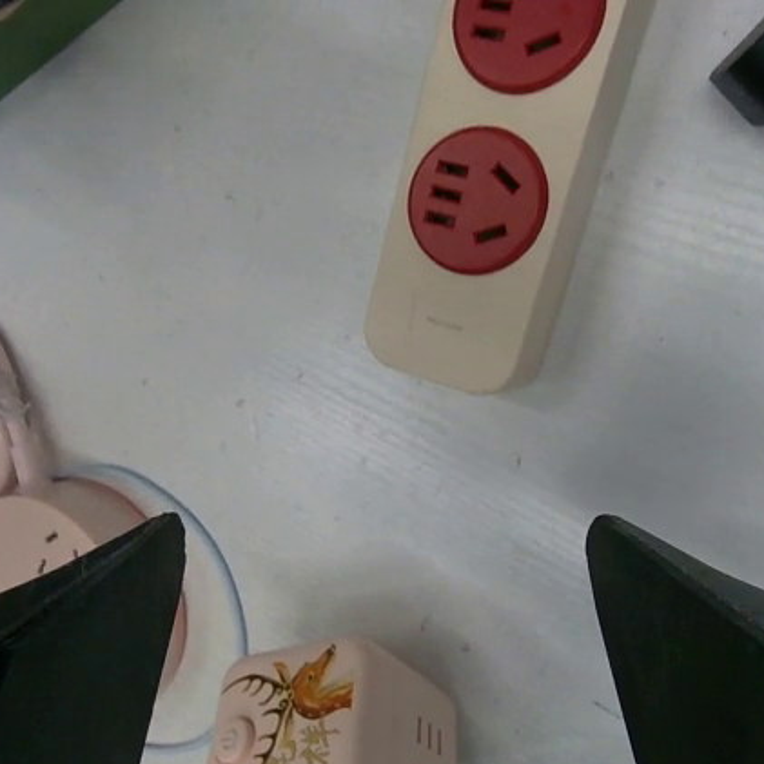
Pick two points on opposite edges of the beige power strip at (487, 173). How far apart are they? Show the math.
Physical size ≈ 5.1 cm
Edges: (408, 149), (590, 205)
Size in the image = √((590 - 408)² + (205 - 149)²) = 190 px
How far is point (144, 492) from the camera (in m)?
0.28
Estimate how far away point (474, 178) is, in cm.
17.9
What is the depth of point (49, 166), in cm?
27.3
